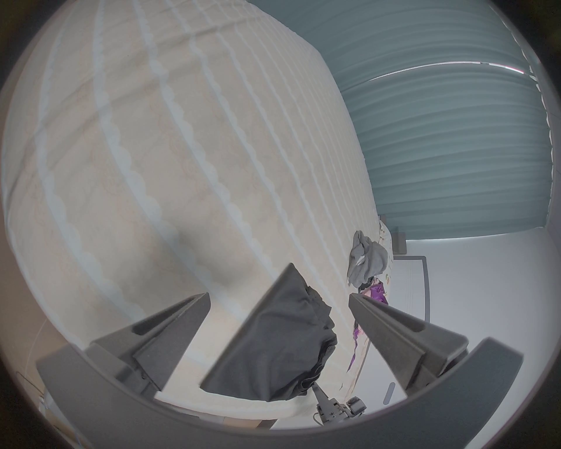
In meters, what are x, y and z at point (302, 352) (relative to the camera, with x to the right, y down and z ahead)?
(0.047, 0.257, 0.247)

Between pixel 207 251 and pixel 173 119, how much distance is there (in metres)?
0.156

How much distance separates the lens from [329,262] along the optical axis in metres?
0.376

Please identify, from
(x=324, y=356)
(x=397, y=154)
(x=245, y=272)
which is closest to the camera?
(x=245, y=272)

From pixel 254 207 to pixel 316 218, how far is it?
0.559 ft

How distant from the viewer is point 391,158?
1.116 m

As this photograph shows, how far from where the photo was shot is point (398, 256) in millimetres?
1286

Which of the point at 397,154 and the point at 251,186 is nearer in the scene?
the point at 251,186

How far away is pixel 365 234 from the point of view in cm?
72.7

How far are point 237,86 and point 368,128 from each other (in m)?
1.390

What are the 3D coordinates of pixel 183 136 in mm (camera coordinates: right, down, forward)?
(-108, -99, 138)

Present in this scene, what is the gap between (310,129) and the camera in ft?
1.168

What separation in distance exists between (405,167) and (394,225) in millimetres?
703

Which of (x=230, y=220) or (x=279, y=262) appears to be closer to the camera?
(x=230, y=220)

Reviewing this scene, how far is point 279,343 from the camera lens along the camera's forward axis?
0.206 m

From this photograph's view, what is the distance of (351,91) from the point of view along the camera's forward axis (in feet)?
3.153

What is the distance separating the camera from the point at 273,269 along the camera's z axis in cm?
22.8

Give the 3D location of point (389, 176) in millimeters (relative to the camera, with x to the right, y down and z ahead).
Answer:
(1058, -465, 1219)

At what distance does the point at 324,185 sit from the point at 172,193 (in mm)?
344

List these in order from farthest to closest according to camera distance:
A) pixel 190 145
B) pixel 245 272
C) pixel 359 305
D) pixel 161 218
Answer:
pixel 245 272, pixel 190 145, pixel 161 218, pixel 359 305

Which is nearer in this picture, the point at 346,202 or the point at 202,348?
the point at 202,348

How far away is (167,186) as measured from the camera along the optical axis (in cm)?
12.7

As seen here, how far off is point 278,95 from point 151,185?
311mm
